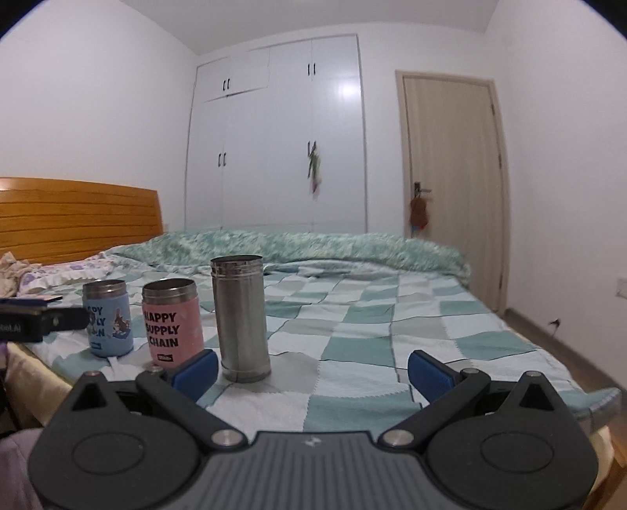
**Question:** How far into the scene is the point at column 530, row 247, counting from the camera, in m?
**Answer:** ~1.655m

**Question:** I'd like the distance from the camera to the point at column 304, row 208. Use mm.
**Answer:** ~2297mm

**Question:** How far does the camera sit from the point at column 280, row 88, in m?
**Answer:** ~2.178m

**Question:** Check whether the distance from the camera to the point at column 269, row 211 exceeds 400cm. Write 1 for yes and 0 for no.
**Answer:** 0

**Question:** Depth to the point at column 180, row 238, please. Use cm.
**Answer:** ~142.2cm

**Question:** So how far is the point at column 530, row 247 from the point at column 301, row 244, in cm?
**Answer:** ~167.5cm

